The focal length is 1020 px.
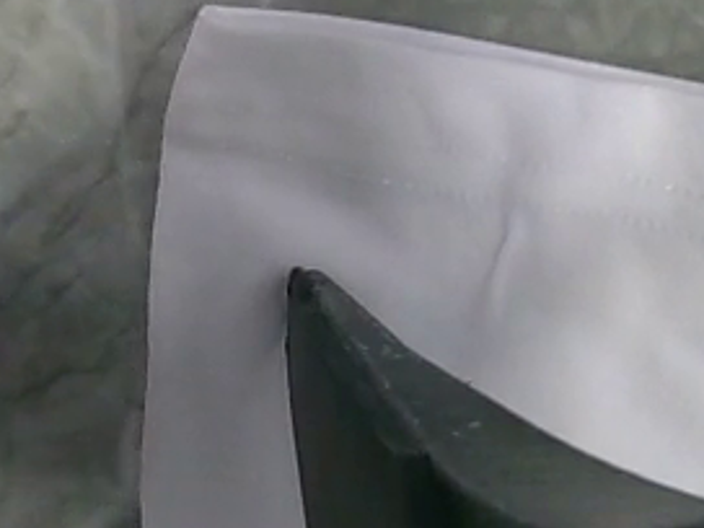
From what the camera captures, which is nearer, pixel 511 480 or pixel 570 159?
pixel 511 480

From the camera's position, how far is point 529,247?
0.161m

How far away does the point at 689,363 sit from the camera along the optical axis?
0.168m

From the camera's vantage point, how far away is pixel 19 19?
14.2 centimetres

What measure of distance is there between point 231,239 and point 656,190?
64 mm

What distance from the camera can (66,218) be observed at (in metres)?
0.149

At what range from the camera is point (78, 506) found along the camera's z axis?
157 mm

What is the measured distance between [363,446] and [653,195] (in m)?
0.084

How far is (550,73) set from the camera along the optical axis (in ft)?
0.513

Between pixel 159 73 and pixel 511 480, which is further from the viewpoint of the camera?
pixel 159 73

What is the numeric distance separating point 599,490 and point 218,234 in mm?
87

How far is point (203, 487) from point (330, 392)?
5.3cm

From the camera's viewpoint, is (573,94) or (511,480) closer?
(511,480)

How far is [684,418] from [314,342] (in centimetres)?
7.1

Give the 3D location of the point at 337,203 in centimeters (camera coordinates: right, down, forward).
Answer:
(-0.3, -0.9, 15.5)

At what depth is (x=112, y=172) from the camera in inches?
5.85

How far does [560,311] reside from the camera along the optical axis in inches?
6.42

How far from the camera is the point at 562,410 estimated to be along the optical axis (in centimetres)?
16.6

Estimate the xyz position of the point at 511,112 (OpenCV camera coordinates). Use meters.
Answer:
(0.023, -0.023, 0.156)

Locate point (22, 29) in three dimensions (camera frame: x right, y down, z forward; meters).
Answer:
(-0.049, -0.035, 0.143)

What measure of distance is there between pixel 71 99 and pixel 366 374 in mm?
69
